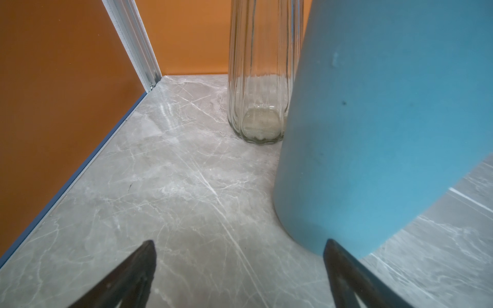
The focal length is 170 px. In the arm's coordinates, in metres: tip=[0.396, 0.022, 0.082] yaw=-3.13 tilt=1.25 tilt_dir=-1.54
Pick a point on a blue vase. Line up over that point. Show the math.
Blue vase: pixel (373, 134)
Spot straight below the gripper: (243, 280)
Offset right in the picture ~ 0.056 m
Offset up in the picture ~ 0.021 m
Picture right, in the arm's axes = (cos(yaw), sin(yaw)) = (cos(-3.13), sin(-3.13)) = (-1.000, -0.012)
Picture up, in the arm's axes = (-sin(yaw), cos(yaw)) = (0.012, -1.000)
Move = offset right * picture right + offset up * picture up = 0.056 * (-1.000, -0.012) + 0.021 * (0.012, -1.000) = (-0.056, -0.022) m
Goal = tip + move = (0.396, 0.022) + (-0.056, -0.022) = (0.340, 0.000) m
Distance to move = sqrt((-0.056)**2 + (-0.022)**2) = 0.060 m
Lined up already (within 0.02 m)? 0.060 >= 0.02, so no
